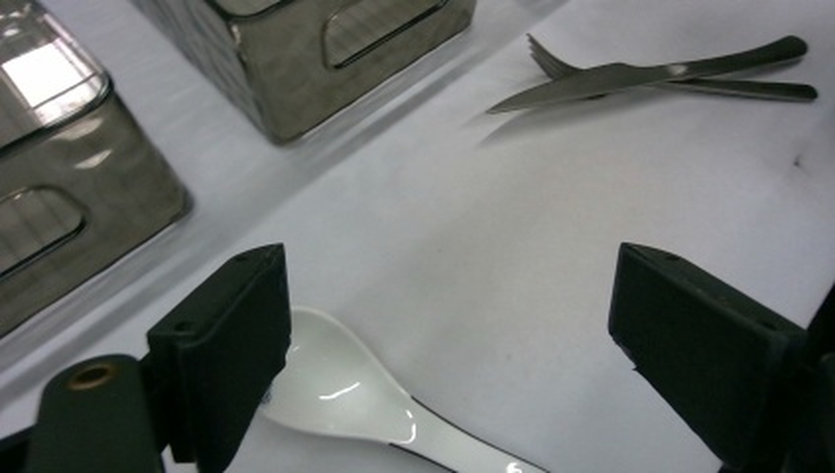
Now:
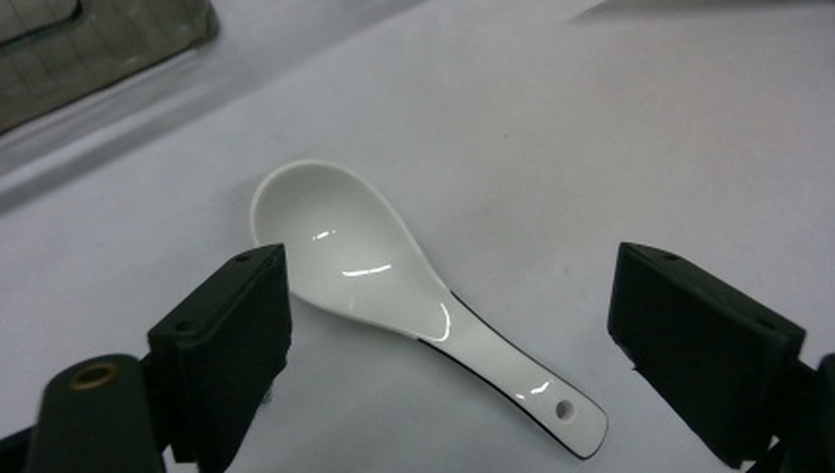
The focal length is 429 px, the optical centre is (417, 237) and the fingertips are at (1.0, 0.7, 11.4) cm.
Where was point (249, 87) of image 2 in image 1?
[222, 245]
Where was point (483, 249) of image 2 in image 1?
[434, 352]
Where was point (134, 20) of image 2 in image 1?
[124, 210]
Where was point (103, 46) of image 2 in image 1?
[101, 238]
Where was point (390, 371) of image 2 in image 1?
out of view
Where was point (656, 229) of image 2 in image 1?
[578, 306]
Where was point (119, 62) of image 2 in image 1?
[113, 246]
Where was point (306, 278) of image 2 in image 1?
[288, 405]
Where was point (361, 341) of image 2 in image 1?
[339, 456]
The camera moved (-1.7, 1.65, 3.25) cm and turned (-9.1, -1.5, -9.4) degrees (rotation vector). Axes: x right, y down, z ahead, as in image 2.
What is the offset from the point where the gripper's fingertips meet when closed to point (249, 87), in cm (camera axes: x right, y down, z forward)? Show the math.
In image 1: (222, 245)
Lens distortion: small
With the camera's turn undone = (222, 245) rotated by (9.1, 1.5, 9.4) degrees = (239, 146)
Shift in y = 146 - 87 = 59 px
Pixels from centre = 146 - 237 = -91 px
Depth = (focal length * move down - pixels from centre * move ahead) / shift = (429 * 1.65 - (-91) * 3.25) / 59 = (707.85 - (-295.75)) / 59 = 1003.6 / 59 = 17.0 cm
Right of the camera = (x - centre x) * depth / focal length = (249 - 417) * 17.0 / 429 = -6.7 cm
Down from the camera = (y - centre y) * depth / focal length = (87 - 237) * 17.0 / 429 = -5.9 cm
Offset = (right, down, depth) - fingertips = (-6.7, -5.9, 17.0) - (1.0, 0.7, 11.4) = (-7.7, -6.6, 5.6) cm
Between the fingers? no
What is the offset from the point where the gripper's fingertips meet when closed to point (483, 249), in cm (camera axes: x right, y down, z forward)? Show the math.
In image 1: (434, 352)
Lens distortion: small
With the camera's turn undone = (434, 352) rotated by (9.1, 1.5, 9.4) degrees = (432, 284)
Shift in x = 432 - 483 = -51 px
Pixels from centre = 432 - 417 = 15 px
Depth = (focal length * move right - pixels from centre * move ahead) / shift = (429 * (-1.7) - 15 * 3.25) / (-51) = (-729.3 - 48.75) / (-51) = -778.05 / (-51) = 15.3 cm
Right of the camera = (x - centre x) * depth / focal length = (483 - 417) * 15.3 / 429 = 2.4 cm
Down from the camera = (y - centre y) * depth / focal length = (249 - 237) * 15.3 / 429 = 0.4 cm
Offset = (right, down, depth) - fingertips = (2.4, 0.4, 15.3) - (1.0, 0.7, 11.4) = (1.4, -0.3, 3.9) cm
Between the fingers? no
